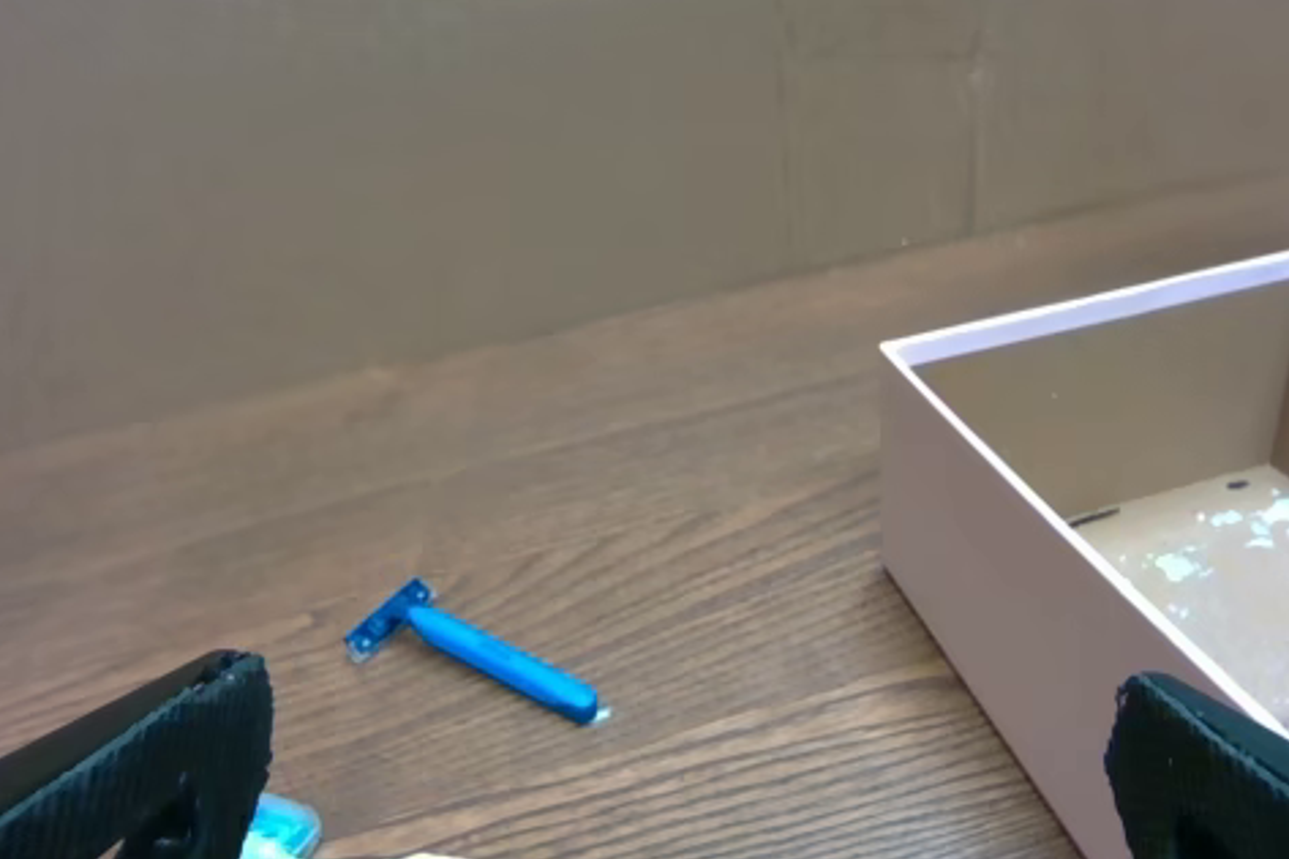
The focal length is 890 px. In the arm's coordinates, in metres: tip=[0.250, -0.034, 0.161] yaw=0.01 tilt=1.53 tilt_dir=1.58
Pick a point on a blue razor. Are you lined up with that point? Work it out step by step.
Blue razor: pixel (470, 644)
Going straight down, the gripper lands: below the image
Offset right in the image ≈ -0.101 m
Offset up in the image ≈ 0.181 m
Image right, in the arm's axes = (cos(yaw), sin(yaw)) = (cos(0.01), sin(0.01)) = (1.000, 0.010)
Image up, in the arm's axes = (-sin(yaw), cos(yaw)) = (-0.010, 1.000)
Move = offset right × image right + offset up × image up = -0.101 × (1.000, 0.010) + 0.181 × (-0.010, 1.000) = (-0.103, 0.180) m
Goal = tip + move = (0.250, -0.034) + (-0.103, 0.180) = (0.147, 0.146) m
Length of the move = √((-0.103)² + 0.180²) = 0.207 m
Lined up (within 0.02 m)? 0.207 ≥ 0.02, so no
